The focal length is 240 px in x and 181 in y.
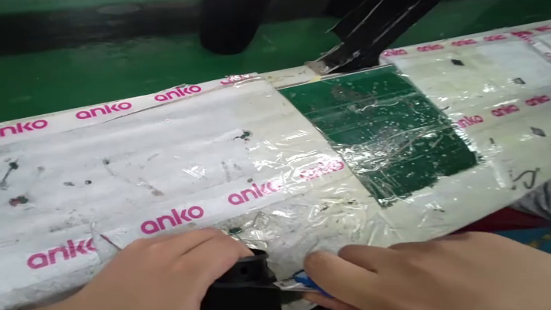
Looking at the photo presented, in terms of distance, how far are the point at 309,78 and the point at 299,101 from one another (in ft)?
0.203

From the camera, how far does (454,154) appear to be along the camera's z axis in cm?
43.1

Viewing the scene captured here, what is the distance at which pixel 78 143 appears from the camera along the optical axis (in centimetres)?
20.5

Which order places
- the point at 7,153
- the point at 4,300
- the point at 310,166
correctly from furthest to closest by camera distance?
1. the point at 310,166
2. the point at 7,153
3. the point at 4,300

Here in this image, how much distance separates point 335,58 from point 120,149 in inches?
13.90

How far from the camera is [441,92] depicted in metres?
0.486

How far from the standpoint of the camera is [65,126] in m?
0.208

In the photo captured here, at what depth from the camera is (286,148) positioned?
315 mm

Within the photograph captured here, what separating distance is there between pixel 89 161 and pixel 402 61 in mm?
530

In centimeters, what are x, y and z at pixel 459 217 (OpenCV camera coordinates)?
(20.4, 9.9, 36.5)

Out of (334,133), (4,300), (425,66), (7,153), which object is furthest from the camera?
(425,66)

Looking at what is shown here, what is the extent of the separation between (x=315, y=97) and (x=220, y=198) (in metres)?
0.241

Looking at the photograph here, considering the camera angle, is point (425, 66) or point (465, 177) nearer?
point (465, 177)

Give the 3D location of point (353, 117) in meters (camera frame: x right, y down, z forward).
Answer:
(0.100, -0.069, 0.389)

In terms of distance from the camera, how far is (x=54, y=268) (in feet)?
0.518

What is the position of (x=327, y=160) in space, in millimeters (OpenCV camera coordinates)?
(58, 9, 331)

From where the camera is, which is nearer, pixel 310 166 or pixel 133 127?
pixel 133 127

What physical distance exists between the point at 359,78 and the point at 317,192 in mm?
263

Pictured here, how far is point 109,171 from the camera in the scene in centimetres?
20.6

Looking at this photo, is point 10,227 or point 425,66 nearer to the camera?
point 10,227

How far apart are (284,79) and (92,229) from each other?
35.7 cm

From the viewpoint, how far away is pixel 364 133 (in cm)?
38.4

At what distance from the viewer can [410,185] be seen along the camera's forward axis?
1.210 ft
